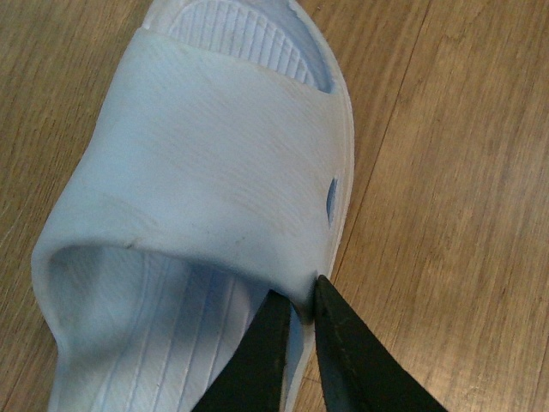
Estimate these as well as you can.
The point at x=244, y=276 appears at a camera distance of 87 millimeters.
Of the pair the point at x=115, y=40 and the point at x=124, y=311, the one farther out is the point at x=115, y=40.
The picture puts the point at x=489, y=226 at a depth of 161 millimeters.
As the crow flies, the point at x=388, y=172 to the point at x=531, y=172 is 75 millimeters.
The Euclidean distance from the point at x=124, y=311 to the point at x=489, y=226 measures 165 millimeters.
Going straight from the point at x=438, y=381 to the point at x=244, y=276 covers 116 millimeters.
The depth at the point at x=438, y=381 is 148 millimeters.
